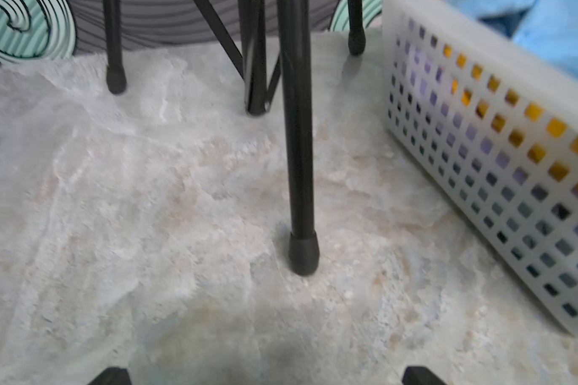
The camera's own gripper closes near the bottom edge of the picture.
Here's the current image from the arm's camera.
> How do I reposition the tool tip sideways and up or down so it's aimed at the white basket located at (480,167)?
Right: 11.7 cm / up: 4.0 cm
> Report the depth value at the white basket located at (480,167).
15.6 cm
